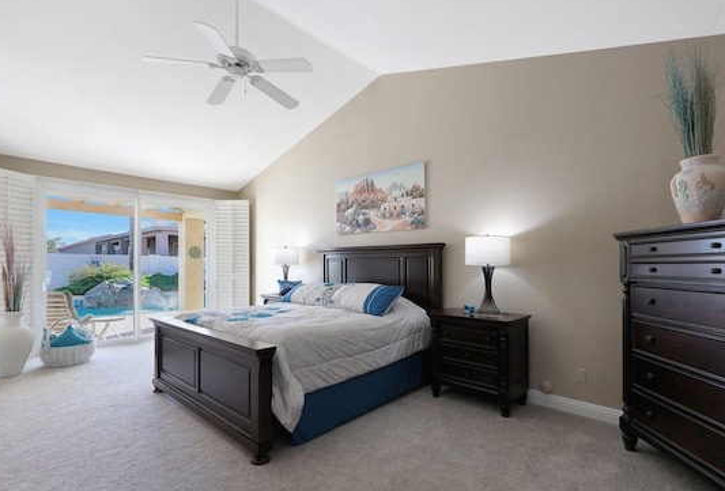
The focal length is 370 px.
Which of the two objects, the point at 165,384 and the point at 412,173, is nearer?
the point at 165,384

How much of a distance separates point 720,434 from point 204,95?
4.86 metres

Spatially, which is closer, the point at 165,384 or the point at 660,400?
the point at 660,400

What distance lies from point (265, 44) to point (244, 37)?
0.63 feet

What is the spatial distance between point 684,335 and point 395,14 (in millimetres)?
2855

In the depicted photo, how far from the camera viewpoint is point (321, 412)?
254 centimetres

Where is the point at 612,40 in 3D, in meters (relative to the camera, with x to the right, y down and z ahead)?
(1.83, -1.49, 2.72)

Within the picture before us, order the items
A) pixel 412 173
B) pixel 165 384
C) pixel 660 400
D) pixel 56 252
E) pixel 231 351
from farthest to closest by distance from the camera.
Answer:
pixel 56 252
pixel 412 173
pixel 165 384
pixel 231 351
pixel 660 400

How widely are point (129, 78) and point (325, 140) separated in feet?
7.19

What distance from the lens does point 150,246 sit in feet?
19.4

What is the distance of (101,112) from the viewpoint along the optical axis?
4180 millimetres

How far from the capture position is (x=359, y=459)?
221cm

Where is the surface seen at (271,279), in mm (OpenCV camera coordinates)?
(-1436, 553, 5994)

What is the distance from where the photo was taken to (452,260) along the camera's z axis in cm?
369

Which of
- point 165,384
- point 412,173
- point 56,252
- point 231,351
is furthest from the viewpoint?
point 56,252

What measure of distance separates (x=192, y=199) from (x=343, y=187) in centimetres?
290

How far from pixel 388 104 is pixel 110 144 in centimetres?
343

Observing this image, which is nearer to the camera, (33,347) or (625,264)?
(625,264)

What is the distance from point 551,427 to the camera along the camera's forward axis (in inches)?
102

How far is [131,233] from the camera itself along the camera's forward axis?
18.7 feet

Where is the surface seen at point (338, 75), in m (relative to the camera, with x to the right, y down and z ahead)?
(-0.26, -1.86, 4.24)

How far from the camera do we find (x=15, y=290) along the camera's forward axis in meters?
4.07

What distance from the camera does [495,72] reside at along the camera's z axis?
344cm
